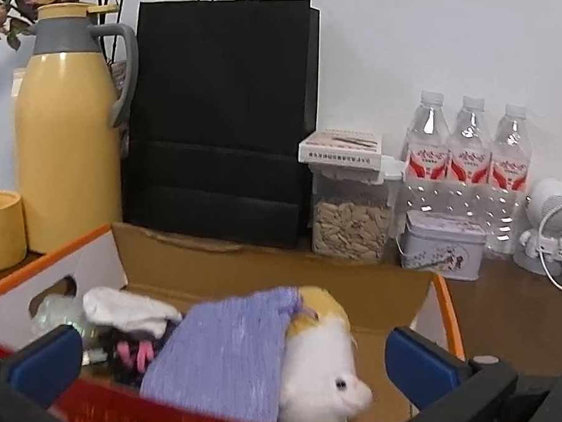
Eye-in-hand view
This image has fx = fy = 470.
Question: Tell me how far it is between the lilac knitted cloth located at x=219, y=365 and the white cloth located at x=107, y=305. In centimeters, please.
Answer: 9.4

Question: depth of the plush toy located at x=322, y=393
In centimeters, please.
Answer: 26.2

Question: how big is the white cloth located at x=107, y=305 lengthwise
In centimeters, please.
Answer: 6.5

